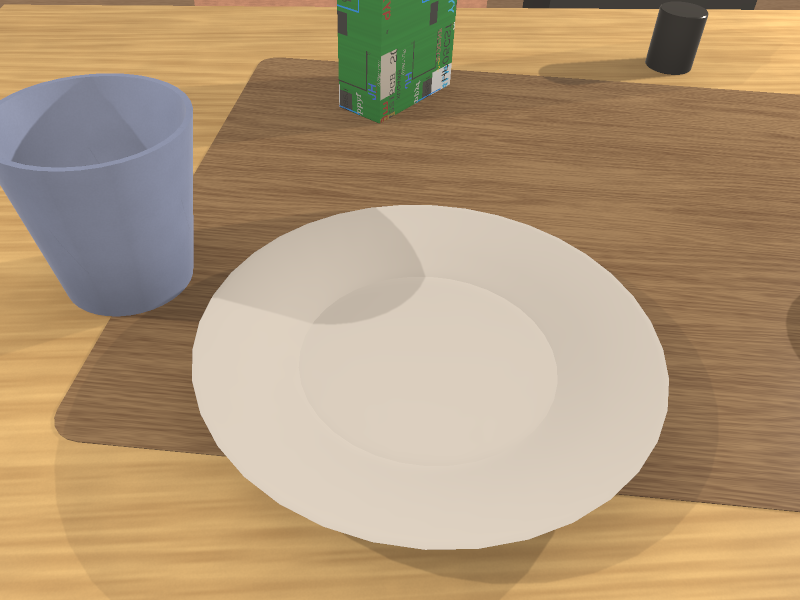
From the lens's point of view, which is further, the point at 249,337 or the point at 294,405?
the point at 249,337

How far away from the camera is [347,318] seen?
0.34m

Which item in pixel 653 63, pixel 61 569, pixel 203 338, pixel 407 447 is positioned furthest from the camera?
pixel 653 63

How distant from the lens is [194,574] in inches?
9.86

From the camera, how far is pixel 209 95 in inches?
20.76

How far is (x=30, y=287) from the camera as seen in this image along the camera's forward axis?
14.20 inches

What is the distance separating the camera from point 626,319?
1.092ft

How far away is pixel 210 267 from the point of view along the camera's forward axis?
14.84 inches

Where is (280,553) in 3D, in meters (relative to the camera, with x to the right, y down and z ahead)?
(-0.043, 0.092, 0.258)

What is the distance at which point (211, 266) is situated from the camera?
37.8 cm

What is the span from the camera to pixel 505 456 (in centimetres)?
28.6

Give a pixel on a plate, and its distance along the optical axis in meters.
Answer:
(430, 377), 0.318 meters

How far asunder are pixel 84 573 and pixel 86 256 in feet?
0.44

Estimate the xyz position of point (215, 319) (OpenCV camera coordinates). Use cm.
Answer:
(-8.3, 0.9, 32.1)

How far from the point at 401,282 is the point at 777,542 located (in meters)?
0.20

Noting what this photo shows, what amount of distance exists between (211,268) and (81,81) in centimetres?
10.9

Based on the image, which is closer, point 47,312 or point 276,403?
point 276,403

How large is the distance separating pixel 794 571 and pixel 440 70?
40.2 cm
